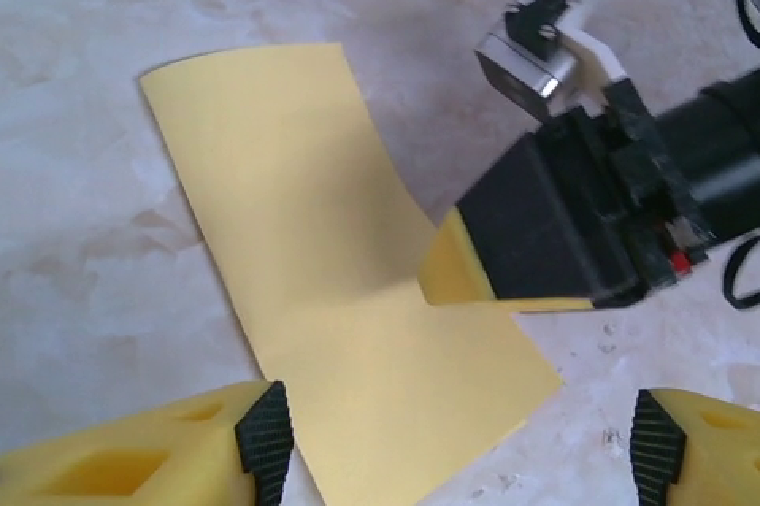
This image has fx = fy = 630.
Camera distance of the yellow paper at x=406, y=387?
Answer:
around 254 mm
length the yellow paper at x=406, y=387 please
Answer:
around 208 mm
